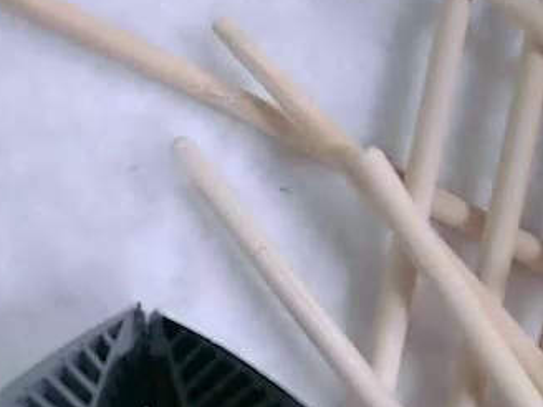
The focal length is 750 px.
Operator: The spot at pixel [32, 210] closer than 180 mm to the lens?
Robot: yes
Operator: camera to the spot at pixel [461, 248] distance pls
Robot: 146 mm
Operator: For this image, determine the depth of the spot at pixel [20, 129].
Robot: 147 mm
Operator: the depth at the spot at pixel [98, 57]?
Robot: 151 mm
Operator: Can you measure the spot at pixel [149, 111] to the spot at pixel [98, 57]?
Robot: 16 mm
